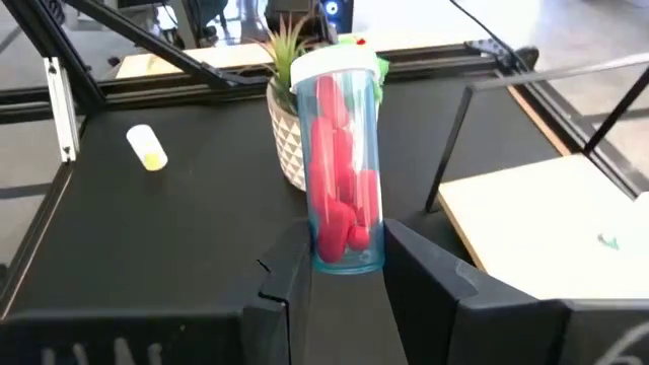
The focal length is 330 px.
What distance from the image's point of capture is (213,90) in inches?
22.13

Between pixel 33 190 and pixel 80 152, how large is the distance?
0.258 ft

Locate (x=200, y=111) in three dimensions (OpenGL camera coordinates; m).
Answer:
(-0.204, 0.121, -0.553)

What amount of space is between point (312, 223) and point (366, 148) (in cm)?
2.8

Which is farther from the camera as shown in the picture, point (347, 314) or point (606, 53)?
point (606, 53)

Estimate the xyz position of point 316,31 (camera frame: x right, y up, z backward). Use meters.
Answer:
(-0.008, 0.220, -0.481)

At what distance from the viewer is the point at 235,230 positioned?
405mm

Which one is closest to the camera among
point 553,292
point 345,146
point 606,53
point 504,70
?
point 345,146

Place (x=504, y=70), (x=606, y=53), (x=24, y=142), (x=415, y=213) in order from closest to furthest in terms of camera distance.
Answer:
(x=415, y=213) < (x=24, y=142) < (x=504, y=70) < (x=606, y=53)

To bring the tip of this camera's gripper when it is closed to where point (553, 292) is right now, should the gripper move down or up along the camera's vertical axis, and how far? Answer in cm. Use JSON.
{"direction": "down", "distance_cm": 8.1}

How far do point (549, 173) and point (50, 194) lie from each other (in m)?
0.64

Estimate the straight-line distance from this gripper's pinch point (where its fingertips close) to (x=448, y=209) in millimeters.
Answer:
287

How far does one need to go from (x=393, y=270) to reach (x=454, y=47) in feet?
2.22

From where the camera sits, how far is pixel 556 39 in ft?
8.03

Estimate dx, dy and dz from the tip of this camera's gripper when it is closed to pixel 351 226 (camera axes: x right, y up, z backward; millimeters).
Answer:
(-2, 6, 12)

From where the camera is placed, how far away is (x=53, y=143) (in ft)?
1.69

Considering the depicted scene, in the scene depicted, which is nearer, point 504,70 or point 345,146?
point 345,146

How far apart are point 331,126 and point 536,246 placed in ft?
1.07

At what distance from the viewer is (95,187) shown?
45.3 cm

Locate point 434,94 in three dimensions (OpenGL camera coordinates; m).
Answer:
(0.193, 0.152, -0.567)

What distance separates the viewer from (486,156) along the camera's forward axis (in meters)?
0.47

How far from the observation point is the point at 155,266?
1.239 ft

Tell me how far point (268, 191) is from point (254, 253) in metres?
0.09

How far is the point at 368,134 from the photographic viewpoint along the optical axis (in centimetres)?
9.9

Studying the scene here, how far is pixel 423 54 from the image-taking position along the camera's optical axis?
2.108 ft

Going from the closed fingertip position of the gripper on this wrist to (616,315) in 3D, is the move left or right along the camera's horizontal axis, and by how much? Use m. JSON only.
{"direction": "right", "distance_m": 0.021}

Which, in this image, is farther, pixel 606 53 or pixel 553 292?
pixel 606 53
